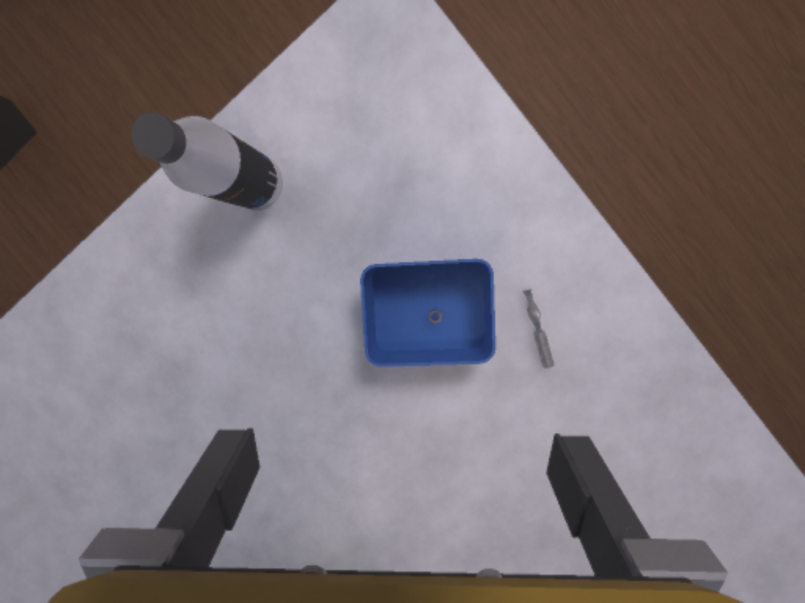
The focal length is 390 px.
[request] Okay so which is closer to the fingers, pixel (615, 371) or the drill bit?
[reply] The drill bit.
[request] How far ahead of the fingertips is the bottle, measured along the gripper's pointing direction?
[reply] 20.8 centimeters.
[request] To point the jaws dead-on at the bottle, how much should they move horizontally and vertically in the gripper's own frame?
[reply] Left: 14.8 centimeters / up: 7.7 centimeters.
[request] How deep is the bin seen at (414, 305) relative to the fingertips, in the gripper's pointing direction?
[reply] 27.4 centimeters.
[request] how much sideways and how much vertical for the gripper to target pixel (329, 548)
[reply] Left: 8.7 centimeters / down: 34.3 centimeters.
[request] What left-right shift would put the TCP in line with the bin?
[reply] Right: 0.8 centimeters.
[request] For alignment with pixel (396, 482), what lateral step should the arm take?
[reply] Left: 0.9 centimeters.
